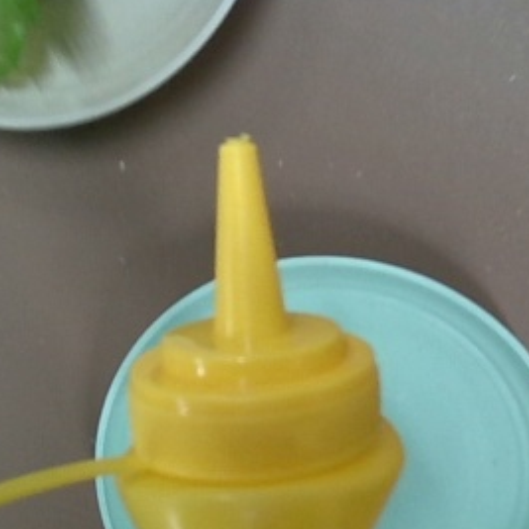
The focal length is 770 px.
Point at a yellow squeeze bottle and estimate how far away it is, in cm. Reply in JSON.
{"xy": [262, 466], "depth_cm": 10.9}
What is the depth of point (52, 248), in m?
0.326
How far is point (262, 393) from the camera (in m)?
0.109
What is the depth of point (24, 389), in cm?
34.7
